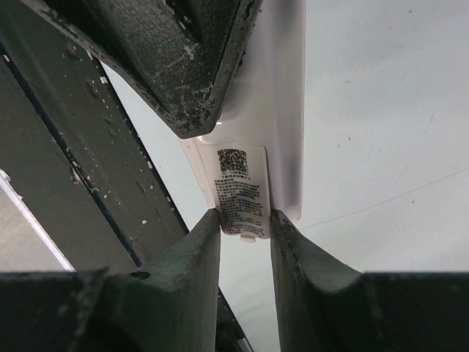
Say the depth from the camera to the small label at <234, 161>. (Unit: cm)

12 cm, roughly.

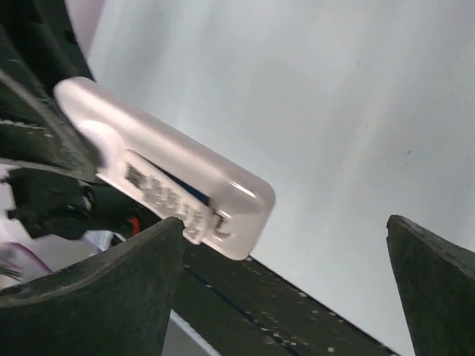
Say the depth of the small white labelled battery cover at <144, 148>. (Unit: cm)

18 cm, roughly.

